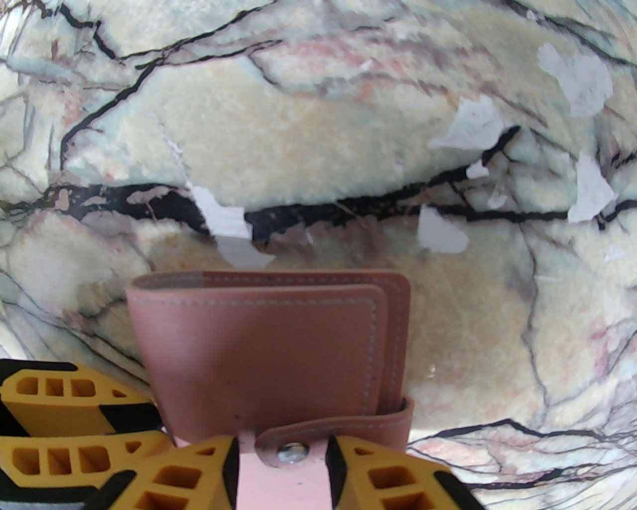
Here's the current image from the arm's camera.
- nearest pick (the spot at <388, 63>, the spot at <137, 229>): the spot at <388, 63>
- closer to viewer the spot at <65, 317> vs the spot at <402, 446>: the spot at <402, 446>
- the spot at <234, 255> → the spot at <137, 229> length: 0.034 m
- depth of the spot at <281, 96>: 0.079 m
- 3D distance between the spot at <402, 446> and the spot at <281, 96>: 0.109 m
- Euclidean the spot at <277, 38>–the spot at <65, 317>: 0.135 m
